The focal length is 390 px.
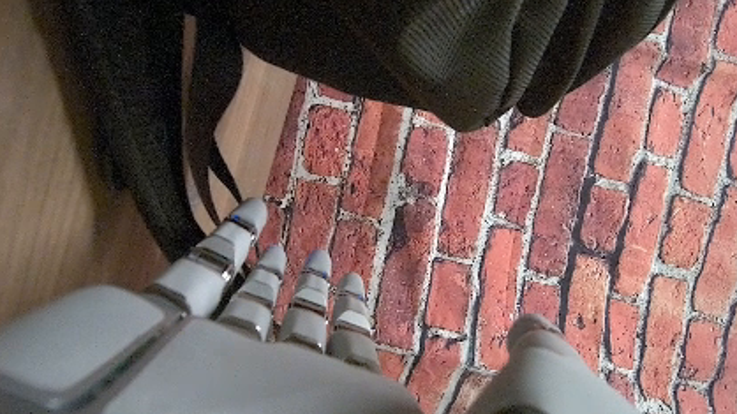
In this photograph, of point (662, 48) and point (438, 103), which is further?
point (662, 48)

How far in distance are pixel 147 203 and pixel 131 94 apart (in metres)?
0.040

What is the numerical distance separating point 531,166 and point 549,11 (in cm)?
47.1

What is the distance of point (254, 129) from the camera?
1.236ft

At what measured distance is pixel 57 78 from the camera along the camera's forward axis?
123mm

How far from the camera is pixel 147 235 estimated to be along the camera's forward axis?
212 mm

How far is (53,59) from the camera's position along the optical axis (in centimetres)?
12.0

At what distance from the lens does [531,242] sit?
565 millimetres

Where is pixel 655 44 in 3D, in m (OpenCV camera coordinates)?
(0.404, -0.209, 0.596)

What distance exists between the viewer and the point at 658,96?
0.598m

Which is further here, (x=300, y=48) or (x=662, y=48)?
(x=662, y=48)

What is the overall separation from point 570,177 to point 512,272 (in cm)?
15.3

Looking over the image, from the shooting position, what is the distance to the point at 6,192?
11.3cm

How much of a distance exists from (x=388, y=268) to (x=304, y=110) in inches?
8.83

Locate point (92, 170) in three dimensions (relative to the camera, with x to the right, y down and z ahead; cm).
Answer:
(-10.9, -1.3, 15.2)

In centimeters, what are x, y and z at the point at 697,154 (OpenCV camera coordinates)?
(48.0, -6.8, 60.3)

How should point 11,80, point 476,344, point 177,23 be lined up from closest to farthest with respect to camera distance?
point 11,80
point 177,23
point 476,344

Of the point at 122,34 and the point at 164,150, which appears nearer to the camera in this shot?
the point at 122,34

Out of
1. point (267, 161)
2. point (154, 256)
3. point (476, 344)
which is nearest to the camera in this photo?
point (154, 256)

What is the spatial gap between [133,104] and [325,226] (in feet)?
1.296

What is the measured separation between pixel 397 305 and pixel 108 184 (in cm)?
40.4

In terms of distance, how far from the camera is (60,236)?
142mm

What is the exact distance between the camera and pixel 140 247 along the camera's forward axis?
0.680 ft
